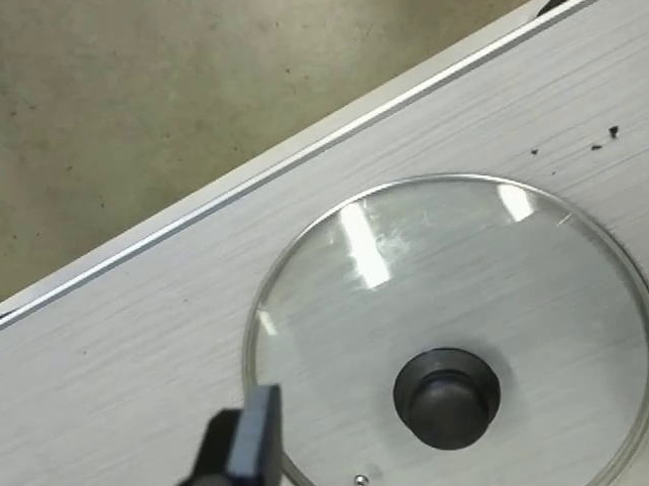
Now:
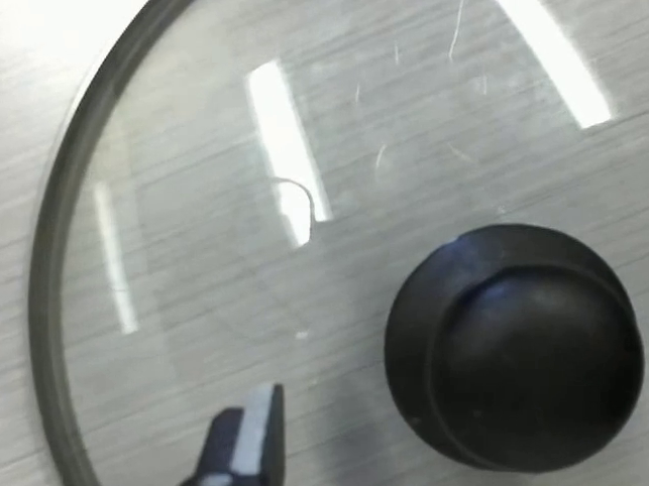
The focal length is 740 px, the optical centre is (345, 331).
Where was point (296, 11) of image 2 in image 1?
[349, 246]
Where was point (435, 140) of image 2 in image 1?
[418, 294]
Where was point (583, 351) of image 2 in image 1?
[467, 407]
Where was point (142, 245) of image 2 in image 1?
[293, 347]
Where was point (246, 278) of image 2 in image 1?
[340, 357]
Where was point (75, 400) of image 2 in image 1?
hidden
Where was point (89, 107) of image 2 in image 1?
[265, 294]
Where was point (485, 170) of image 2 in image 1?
[442, 305]
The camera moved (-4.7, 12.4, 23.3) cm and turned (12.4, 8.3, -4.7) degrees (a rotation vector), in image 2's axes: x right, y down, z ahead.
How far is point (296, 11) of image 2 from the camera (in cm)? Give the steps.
In image 1: (349, 246)
Lens distortion: small
Corrected for the turn = (349, 246) rotated by (-12.4, -8.3, 4.7) degrees = (241, 403)
Shift in y = 403 - 11 = 392 px
Pixels from centre = 403 - 331 = 72 px
Depth = (focal length × move down - pixels from centre × move ahead) / shift = (740 × 12.4 - 72 × 23.3) / 392 = (9176 - 1677.6) / 392 = 7498.4 / 392 = 19.1 cm
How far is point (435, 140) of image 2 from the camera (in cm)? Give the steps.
In image 1: (418, 294)
Lens distortion: small
Corrected for the turn = (418, 294) rotated by (-12.4, -8.3, 4.7) degrees = (307, 457)
Shift in y = 457 - 140 = 317 px
Pixels from centre = 457 - 331 = 126 px
Depth = (focal length × move down - pixels from centre × move ahead) / shift = (740 × 12.4 - 126 × 23.3) / 317 = (9176 - 2935.8) / 317 = 6240.2 / 317 = 19.7 cm
